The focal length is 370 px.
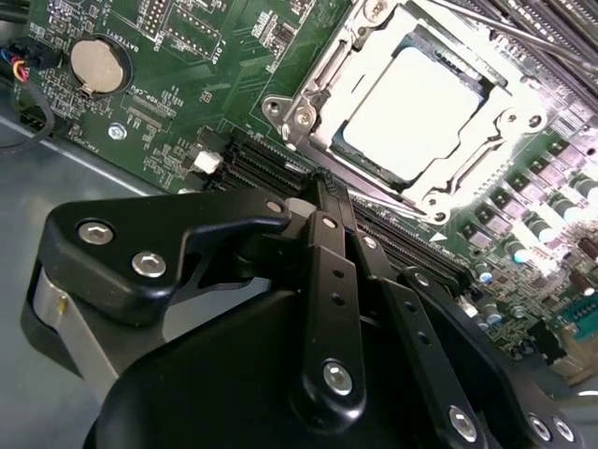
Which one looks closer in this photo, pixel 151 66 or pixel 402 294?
pixel 402 294

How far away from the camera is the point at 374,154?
0.16 m

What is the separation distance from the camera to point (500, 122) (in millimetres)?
149

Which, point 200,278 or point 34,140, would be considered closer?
point 200,278

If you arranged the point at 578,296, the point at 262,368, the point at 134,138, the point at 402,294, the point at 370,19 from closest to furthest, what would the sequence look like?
the point at 262,368, the point at 402,294, the point at 370,19, the point at 134,138, the point at 578,296

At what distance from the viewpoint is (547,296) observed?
0.20 m

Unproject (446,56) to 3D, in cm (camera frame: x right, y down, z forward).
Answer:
(5.6, -6.2, 13.9)

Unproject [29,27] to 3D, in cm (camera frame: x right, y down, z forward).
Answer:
(-10.4, -7.5, 14.2)

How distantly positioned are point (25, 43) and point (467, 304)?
22.4cm

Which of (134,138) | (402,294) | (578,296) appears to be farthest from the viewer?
(578,296)

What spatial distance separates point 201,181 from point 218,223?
0.07 m

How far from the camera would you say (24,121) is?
154mm

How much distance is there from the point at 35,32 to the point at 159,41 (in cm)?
4.9

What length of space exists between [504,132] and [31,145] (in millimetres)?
189

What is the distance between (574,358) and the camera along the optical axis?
196 millimetres

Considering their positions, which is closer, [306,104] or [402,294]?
[402,294]

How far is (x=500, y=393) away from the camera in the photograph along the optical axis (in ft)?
0.29

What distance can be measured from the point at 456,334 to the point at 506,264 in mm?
113

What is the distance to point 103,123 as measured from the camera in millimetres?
161

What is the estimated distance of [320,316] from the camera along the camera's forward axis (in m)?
0.08

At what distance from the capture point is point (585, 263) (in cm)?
19.3

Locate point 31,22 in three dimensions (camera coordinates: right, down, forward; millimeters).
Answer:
(-103, -77, 141)
